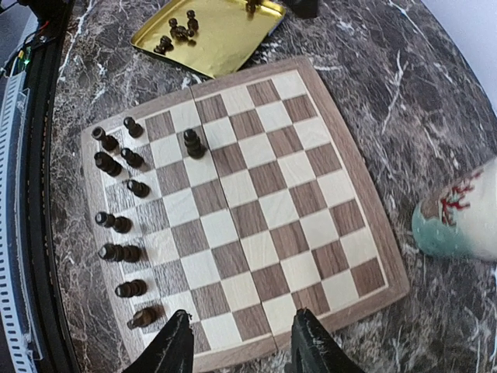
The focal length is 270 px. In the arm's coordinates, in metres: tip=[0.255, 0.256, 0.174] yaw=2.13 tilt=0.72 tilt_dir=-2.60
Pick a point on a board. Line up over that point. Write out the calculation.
Board: pixel (258, 231)
Going straight down, the gripper lands at: (241, 287)
Gap right in the picture ≈ 0.015 m
Gap up in the picture ≈ 0.052 m
Picture right, in the arm's axes = (cos(yaw), sin(yaw)) = (cos(2.13), sin(2.13)) = (-0.531, 0.848)
Picture up, in the arm's axes = (-sin(yaw), cos(yaw)) = (-0.848, -0.531)
Move = gap right * picture right + gap up * picture up = 0.015 * (-0.531, 0.848) + 0.052 * (-0.848, -0.531) = (-0.052, -0.015) m
Target = tip + move = (0.255, 0.256) + (-0.052, -0.015) = (0.203, 0.241) m
Length of the move = sqrt((-0.052)^2 + (-0.015)^2) = 0.054 m
Lined up to begin with (within 0.02 m)? 0.054 >= 0.02, so no
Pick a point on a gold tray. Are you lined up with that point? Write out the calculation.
Gold tray: pixel (228, 36)
Going straight down, the gripper lands at: (241, 287)
Gap right in the picture ≈ -0.016 m
Gap up in the picture ≈ 0.317 m
Picture right, in the arm's axes = (cos(yaw), sin(yaw)) = (cos(2.13), sin(2.13)) = (-0.531, 0.848)
Picture up, in the arm's axes = (-sin(yaw), cos(yaw)) = (-0.848, -0.531)
Move = gap right * picture right + gap up * picture up = -0.016 * (-0.531, 0.848) + 0.317 * (-0.848, -0.531) = (-0.260, -0.182) m
Target = tip + move = (0.255, 0.256) + (-0.260, -0.182) = (-0.005, 0.074) m
Length of the move = sqrt((-0.260)^2 + (-0.182)^2) = 0.317 m
Lined up (within 0.02 m)? 0.317 >= 0.02, so no
